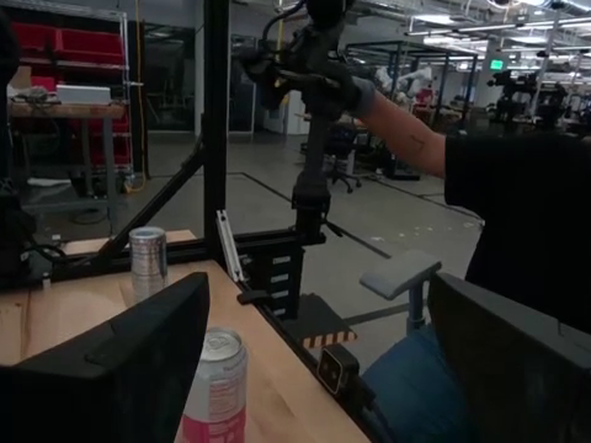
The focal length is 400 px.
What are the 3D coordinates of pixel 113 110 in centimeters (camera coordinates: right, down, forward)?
(-115.6, -71.0, 252.0)

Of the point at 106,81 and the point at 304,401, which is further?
the point at 106,81

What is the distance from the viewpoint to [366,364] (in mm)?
1905

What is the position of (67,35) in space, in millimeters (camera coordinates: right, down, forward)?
(-2088, -1706, 3603)

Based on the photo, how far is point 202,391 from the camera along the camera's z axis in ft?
1.16

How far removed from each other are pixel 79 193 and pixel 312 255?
1.95m

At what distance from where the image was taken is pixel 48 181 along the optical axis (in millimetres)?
3115

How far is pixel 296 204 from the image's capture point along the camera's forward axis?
0.95 m

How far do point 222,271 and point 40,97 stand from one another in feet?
7.25

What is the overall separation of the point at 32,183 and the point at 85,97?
1.07m

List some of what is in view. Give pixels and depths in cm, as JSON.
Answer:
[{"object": "pink can", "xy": [216, 388], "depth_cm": 35.4}]

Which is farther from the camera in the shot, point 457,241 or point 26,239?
point 457,241

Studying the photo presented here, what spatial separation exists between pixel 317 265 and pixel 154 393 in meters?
2.86

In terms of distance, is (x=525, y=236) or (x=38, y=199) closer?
(x=525, y=236)

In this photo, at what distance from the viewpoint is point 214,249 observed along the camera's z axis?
0.84 metres

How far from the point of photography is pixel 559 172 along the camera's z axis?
0.64m

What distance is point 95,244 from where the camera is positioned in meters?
0.86

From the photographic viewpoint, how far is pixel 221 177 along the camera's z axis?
0.79 meters
